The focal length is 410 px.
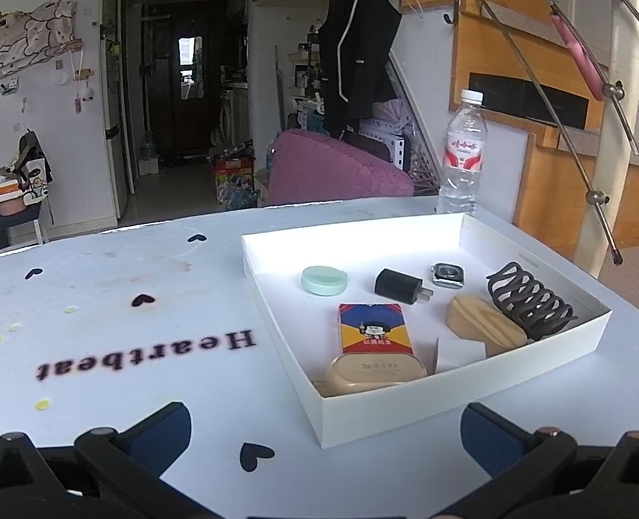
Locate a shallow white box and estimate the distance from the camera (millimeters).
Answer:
(380, 418), 251 millimeters

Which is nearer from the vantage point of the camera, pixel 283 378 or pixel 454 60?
pixel 283 378

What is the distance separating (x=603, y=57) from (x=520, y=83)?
536 millimetres

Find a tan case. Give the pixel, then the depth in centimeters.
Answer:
[375, 373], 26.2 centimeters

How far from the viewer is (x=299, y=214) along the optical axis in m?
0.646

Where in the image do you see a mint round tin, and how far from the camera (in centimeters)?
(325, 278), 42.4 centimeters

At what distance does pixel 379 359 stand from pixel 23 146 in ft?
6.941

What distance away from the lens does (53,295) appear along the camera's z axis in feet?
1.370

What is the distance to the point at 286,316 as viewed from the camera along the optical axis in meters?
0.386

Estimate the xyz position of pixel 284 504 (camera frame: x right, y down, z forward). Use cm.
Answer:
(-2.1, 14.3, 21.0)

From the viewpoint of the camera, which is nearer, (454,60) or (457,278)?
(457,278)

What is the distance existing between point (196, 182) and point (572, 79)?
3155mm

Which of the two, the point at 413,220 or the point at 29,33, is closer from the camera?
the point at 413,220

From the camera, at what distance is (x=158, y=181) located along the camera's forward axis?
3564 mm

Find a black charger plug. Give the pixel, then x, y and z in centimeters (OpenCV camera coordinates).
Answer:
[401,286], at (8.3, 2.6, 40.6)

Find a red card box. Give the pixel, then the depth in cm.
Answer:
[373,334], 33.0 cm

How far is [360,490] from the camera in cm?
22.0

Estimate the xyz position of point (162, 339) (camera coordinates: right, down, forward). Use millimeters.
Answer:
(-146, 71, 354)

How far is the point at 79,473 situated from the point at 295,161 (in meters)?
1.236

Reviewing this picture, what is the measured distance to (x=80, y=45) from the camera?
2.012 m

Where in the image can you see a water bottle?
[462, 159]

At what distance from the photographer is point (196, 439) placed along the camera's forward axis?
0.253 m

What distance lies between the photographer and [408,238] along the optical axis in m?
0.516
